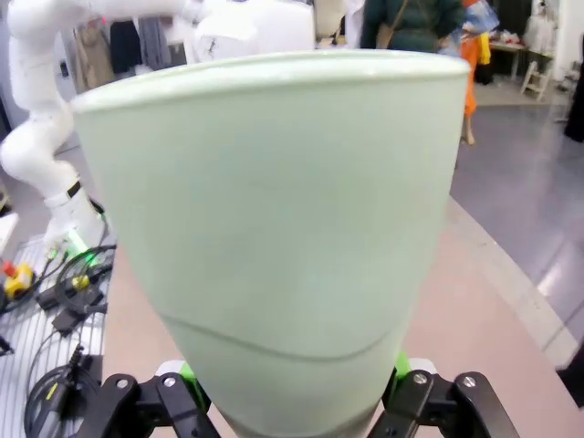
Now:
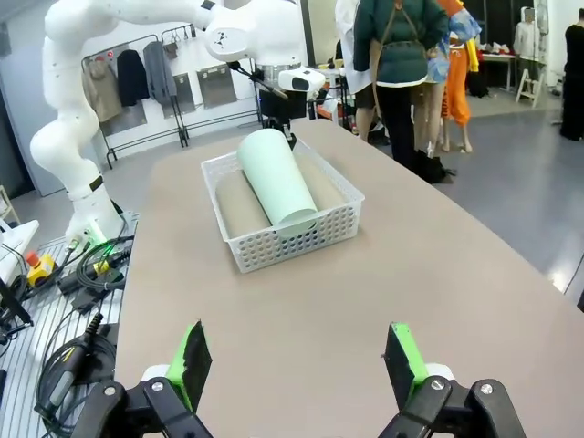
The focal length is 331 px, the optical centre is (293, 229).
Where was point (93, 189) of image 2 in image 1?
[71, 195]
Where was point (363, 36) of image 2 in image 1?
[372, 19]
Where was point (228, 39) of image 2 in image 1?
[220, 49]
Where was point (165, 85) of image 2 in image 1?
[159, 53]
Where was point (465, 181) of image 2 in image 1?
[465, 174]
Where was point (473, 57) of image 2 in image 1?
[484, 49]
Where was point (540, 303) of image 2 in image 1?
[542, 392]
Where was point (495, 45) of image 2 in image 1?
[504, 33]
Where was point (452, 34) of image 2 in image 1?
[465, 25]
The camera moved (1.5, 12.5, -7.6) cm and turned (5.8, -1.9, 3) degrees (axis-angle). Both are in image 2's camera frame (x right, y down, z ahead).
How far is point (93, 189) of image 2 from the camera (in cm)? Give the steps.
In image 1: (71, 195)
Lens distortion: too large to triangulate
Depth by eye: about 78.0 cm
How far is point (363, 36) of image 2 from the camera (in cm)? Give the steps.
In image 1: (372, 19)
Lens distortion: too large to triangulate
Depth by eye: about 164.3 cm
